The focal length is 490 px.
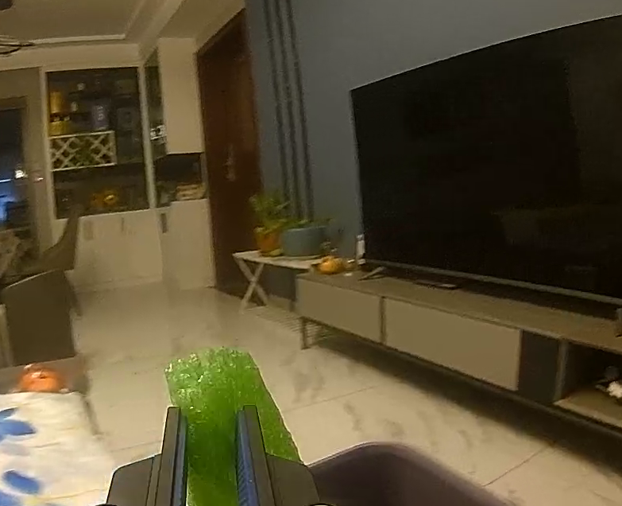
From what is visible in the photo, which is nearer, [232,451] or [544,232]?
[232,451]

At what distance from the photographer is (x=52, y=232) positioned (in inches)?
169.32

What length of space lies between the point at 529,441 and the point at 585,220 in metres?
0.673

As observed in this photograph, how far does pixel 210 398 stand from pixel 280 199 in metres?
2.914

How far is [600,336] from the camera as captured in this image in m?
1.132

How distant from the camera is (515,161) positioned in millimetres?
1529

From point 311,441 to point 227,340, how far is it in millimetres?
1270

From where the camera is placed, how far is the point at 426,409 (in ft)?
5.379

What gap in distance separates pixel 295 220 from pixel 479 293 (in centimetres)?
141.0

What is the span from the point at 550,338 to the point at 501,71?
879 millimetres

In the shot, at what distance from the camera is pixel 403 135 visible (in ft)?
6.483

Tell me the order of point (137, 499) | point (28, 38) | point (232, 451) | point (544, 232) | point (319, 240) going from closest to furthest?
1. point (137, 499)
2. point (232, 451)
3. point (544, 232)
4. point (319, 240)
5. point (28, 38)

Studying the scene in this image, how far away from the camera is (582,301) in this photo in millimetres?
1432

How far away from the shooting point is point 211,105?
415.3 cm

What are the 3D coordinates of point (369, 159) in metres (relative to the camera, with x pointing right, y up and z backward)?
(0.270, 0.417, -2.172)

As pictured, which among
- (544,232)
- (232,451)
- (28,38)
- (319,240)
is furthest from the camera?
(28,38)

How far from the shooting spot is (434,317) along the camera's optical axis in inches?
62.43

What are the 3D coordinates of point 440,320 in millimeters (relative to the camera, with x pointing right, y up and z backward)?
(429, -209, -1566)

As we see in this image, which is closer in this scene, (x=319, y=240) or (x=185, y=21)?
(x=319, y=240)

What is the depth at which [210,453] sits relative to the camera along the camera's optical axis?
0.116 m

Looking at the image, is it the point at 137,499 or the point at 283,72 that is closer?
the point at 137,499

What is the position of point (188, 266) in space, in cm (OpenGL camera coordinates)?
(-110.9, -11.3, -437.7)
